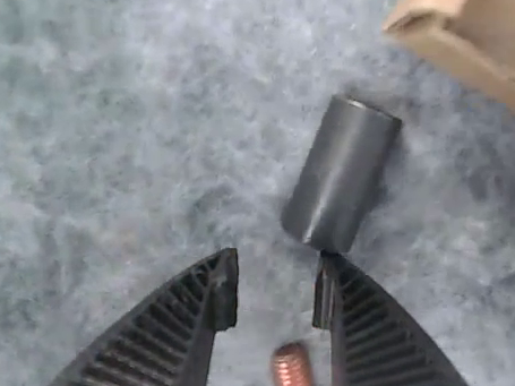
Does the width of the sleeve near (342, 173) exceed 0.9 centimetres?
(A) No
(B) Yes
(B)
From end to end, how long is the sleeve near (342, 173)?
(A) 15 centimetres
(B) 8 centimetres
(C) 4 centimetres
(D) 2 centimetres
(C)
